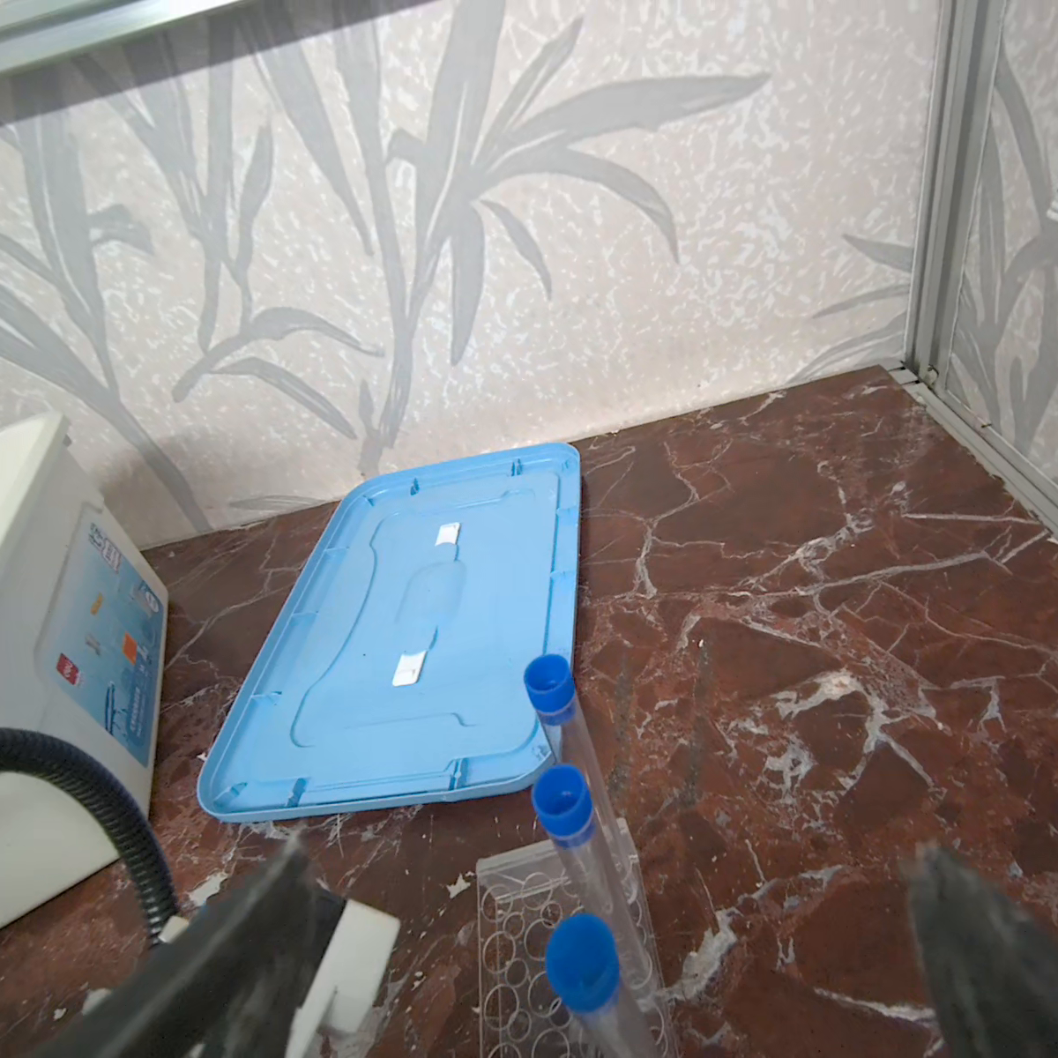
Of the two, the blue cap seen at (582, 960) and the blue lid seen at (558, 795), the one nearest the camera is the blue cap.
